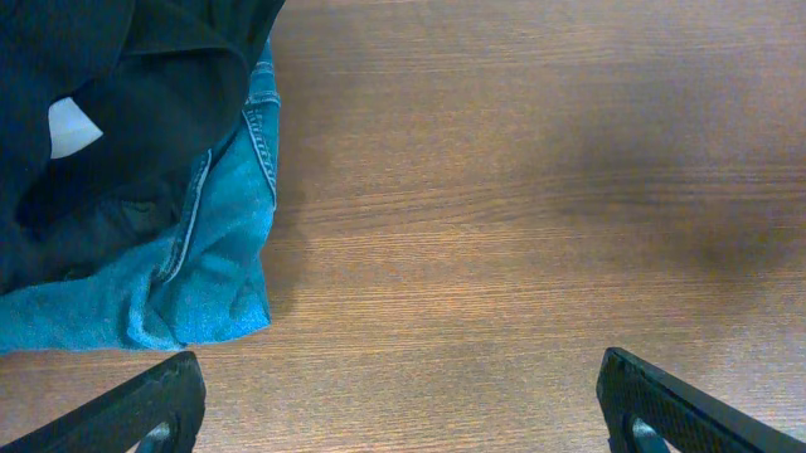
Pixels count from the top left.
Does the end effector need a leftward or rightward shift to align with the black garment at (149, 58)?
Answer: Left.
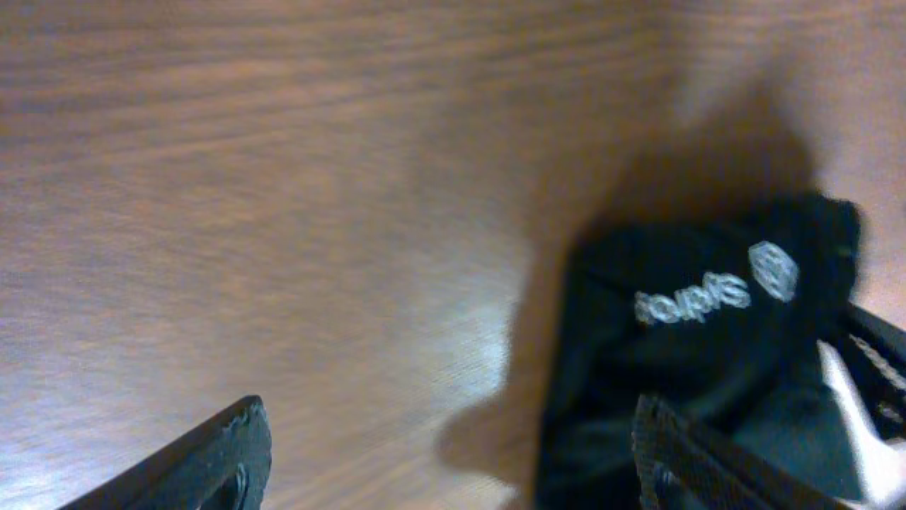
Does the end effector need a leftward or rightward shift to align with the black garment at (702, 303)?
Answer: Right.
